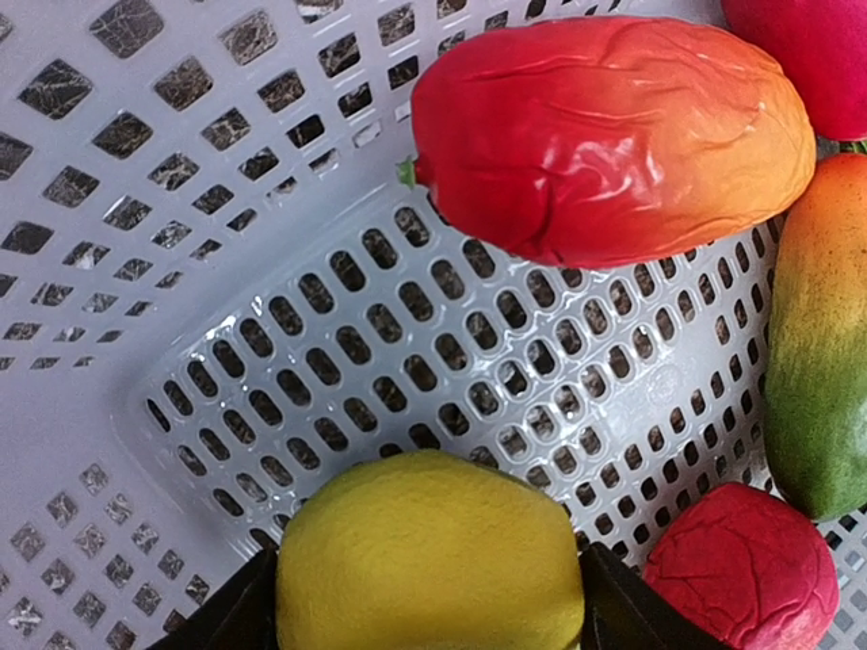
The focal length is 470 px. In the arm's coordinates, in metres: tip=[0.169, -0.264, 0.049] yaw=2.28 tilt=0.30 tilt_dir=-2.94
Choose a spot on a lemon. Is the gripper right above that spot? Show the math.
Lemon: at (423, 549)
Spot straight below the gripper: (415, 503)
Offset right in the picture ~ -0.004 m
Offset up in the picture ~ 0.019 m, after correcting for the viewing angle (in raw pixels, the point is below the landing spot)
Picture right, in the arm's axes = (cos(yaw), sin(yaw)) = (cos(2.28), sin(2.28)) = (-0.651, 0.759)
Picture up, in the arm's axes = (-sin(yaw), cos(yaw)) = (-0.759, -0.651)
Move = offset right * picture right + offset up * picture up = -0.004 * (-0.651, 0.759) + 0.019 * (-0.759, -0.651) = (-0.012, -0.015) m
Target = tip + move = (0.169, -0.264) + (-0.012, -0.015) = (0.157, -0.279) m
Length of the move = sqrt((-0.012)**2 + (-0.015)**2) = 0.019 m
Lined up (within 0.02 m)? 0.019 < 0.02, so yes
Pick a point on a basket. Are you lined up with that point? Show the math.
Basket: at (245, 318)
Spot straight below the gripper: (415, 503)
Offset right in the picture ~ -0.042 m
Offset up in the picture ~ 0.053 m
Picture right, in the arm's axes = (cos(yaw), sin(yaw)) = (cos(2.28), sin(2.28)) = (-0.651, 0.759)
Picture up, in the arm's axes = (-sin(yaw), cos(yaw)) = (-0.759, -0.651)
Move = offset right * picture right + offset up * picture up = -0.042 * (-0.651, 0.759) + 0.053 * (-0.759, -0.651) = (-0.013, -0.066) m
Target = tip + move = (0.169, -0.264) + (-0.013, -0.066) = (0.156, -0.330) m
Length of the move = sqrt((-0.013)**2 + (-0.066)**2) = 0.067 m
Lined up (within 0.02 m)? 0.067 >= 0.02, so no
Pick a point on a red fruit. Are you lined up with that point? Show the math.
Red fruit: at (741, 565)
Spot straight below the gripper: (415, 503)
Offset right in the picture ~ 0.092 m
Offset up in the picture ~ -0.021 m
Picture right, in the arm's axes = (cos(yaw), sin(yaw)) = (cos(2.28), sin(2.28)) = (-0.651, 0.759)
Picture up, in the arm's axes = (-sin(yaw), cos(yaw)) = (-0.759, -0.651)
Move = offset right * picture right + offset up * picture up = 0.092 * (-0.651, 0.759) + (-0.021) * (-0.759, -0.651) = (-0.044, 0.083) m
Target = tip + move = (0.169, -0.264) + (-0.044, 0.083) = (0.125, -0.181) m
Length of the move = sqrt((-0.044)**2 + 0.083**2) = 0.094 m
Lined up (within 0.02 m)? 0.094 >= 0.02, so no
